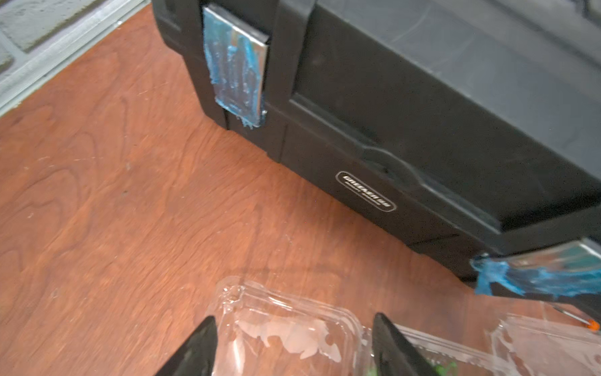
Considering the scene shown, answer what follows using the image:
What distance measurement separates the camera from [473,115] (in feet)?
0.355

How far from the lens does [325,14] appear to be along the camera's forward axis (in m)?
0.106

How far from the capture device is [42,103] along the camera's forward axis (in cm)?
24.0

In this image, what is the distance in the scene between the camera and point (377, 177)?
17.7cm

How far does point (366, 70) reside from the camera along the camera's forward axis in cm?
11.7

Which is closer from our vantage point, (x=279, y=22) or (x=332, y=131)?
(x=279, y=22)

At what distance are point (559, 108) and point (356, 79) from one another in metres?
0.093

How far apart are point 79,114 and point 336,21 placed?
291 mm

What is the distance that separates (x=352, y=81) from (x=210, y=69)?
10.4cm

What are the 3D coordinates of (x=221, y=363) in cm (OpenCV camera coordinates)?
(-6.8, 14.1, 19.1)

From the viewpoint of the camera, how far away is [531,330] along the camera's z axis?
0.253 m

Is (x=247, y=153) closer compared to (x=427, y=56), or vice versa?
(x=427, y=56)

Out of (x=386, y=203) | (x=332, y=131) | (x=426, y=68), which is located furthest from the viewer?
(x=386, y=203)

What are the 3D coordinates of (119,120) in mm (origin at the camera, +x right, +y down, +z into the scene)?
(-200, -70, 248)

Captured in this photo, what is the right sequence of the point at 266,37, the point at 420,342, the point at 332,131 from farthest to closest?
the point at 420,342
the point at 332,131
the point at 266,37

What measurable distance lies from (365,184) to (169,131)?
219 millimetres

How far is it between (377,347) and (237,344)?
0.156 meters

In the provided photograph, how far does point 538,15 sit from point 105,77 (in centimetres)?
38.0

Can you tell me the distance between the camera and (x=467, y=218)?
155mm

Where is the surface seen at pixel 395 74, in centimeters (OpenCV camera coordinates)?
(4.6, -5.2, 11.1)

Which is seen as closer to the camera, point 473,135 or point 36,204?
point 473,135

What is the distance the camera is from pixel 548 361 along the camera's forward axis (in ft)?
0.804

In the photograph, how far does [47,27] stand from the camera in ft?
0.871
